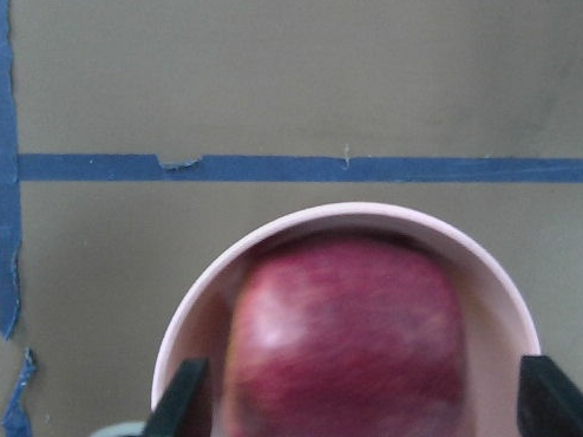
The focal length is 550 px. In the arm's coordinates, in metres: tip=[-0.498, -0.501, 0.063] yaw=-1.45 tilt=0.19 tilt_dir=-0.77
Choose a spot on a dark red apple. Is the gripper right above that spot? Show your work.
Dark red apple: pixel (342, 356)
Where the gripper would land: (363, 379)
Gap right in the picture ≈ -0.006 m
Gap up in the picture ≈ 0.009 m
Picture right, in the arm's axes = (cos(yaw), sin(yaw)) = (cos(-1.45), sin(-1.45)) = (0.121, -0.993)
Picture up, in the arm's axes = (-sin(yaw), cos(yaw)) = (0.993, 0.121)
Move = gap right × picture right + gap up × picture up = -0.006 × (0.121, -0.993) + 0.009 × (0.993, 0.121) = (0.008, 0.007) m
Goal = tip + move = (-0.498, -0.501) + (0.008, 0.007) = (-0.490, -0.494) m
Distance to move = √(0.008² + 0.007²) = 0.011 m
Lined up (within 0.02 m)? 0.011 < 0.02, so yes
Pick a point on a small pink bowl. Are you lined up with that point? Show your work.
Small pink bowl: pixel (185, 331)
Where the gripper would land: (363, 379)
Gap right in the picture ≈ -0.051 m
Gap up in the picture ≈ 0.014 m
Picture right, in the arm's axes = (cos(yaw), sin(yaw)) = (cos(-1.45), sin(-1.45)) = (0.121, -0.993)
Picture up, in the arm's axes = (-sin(yaw), cos(yaw)) = (0.993, 0.121)
Move = gap right × picture right + gap up × picture up = -0.051 × (0.121, -0.993) + 0.014 × (0.993, 0.121) = (0.008, 0.052) m
Goal = tip + move = (-0.498, -0.501) + (0.008, 0.052) = (-0.490, -0.449) m
Distance to move = √(0.008² + 0.052²) = 0.053 m
Lined up (within 0.02 m)? 0.053 ≥ 0.02, so no
